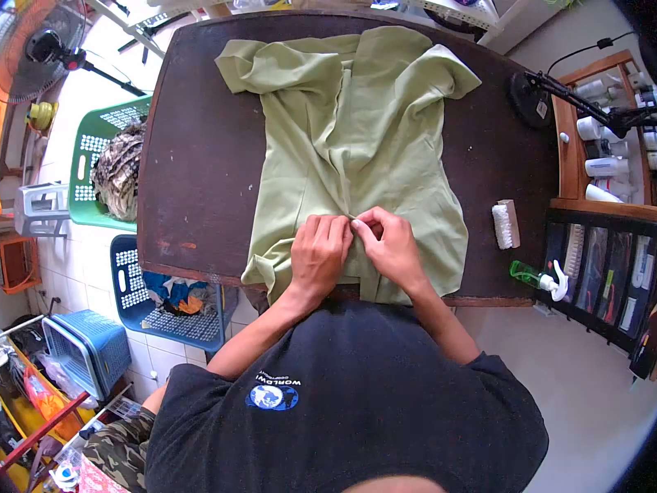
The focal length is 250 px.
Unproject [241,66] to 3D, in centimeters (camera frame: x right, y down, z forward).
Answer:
(-14.9, -32.3, 34.6)

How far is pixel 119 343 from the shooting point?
1.057 m

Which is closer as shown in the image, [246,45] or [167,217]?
[246,45]

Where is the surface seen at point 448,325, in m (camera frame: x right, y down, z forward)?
(0.193, 0.125, 0.358)

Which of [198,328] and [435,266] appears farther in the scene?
[198,328]

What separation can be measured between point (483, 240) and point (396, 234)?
232mm

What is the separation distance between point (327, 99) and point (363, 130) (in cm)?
8.8

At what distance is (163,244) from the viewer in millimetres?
439

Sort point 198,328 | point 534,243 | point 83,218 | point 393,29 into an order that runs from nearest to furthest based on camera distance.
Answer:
point 393,29 → point 534,243 → point 83,218 → point 198,328

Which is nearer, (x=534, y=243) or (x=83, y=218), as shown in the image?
(x=534, y=243)

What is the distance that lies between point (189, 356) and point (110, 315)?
0.644 metres

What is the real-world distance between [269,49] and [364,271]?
0.448 m

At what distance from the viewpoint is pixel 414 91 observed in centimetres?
37.3

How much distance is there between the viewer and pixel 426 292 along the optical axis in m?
0.355

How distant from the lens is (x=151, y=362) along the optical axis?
1203 millimetres

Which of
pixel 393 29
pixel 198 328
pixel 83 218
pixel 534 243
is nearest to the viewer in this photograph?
pixel 393 29

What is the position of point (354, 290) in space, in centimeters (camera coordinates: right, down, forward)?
(5.0, 8.3, 47.1)

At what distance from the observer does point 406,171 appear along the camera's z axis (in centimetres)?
41.8

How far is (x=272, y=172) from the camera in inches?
15.89

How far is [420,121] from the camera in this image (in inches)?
15.75

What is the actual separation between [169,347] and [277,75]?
4.841ft

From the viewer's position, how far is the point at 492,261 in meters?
0.450

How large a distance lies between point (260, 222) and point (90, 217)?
805 millimetres
